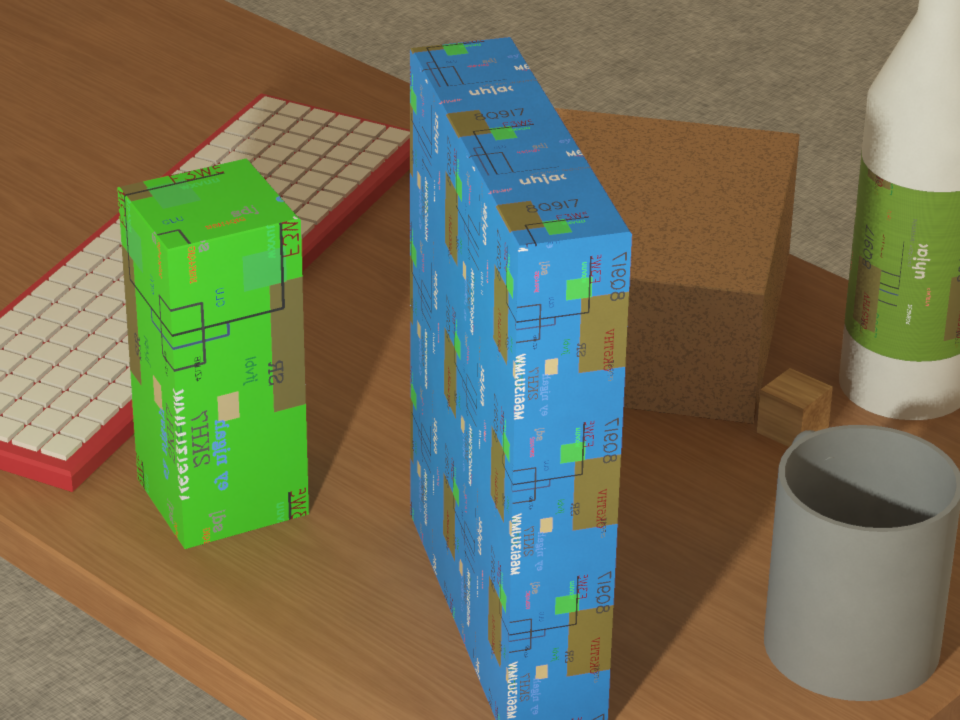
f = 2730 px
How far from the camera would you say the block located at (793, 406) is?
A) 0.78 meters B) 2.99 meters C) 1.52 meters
C)
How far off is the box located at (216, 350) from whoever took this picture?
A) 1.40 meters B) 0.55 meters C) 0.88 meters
A)
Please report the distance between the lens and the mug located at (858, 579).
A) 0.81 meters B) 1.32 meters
B)
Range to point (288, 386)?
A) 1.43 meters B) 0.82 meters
A)
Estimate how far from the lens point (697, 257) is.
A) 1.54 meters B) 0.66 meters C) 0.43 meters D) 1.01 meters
A)
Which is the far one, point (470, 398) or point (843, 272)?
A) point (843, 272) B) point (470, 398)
A)
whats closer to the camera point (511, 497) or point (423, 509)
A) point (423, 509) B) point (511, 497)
B)
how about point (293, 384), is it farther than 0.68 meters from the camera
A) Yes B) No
A)
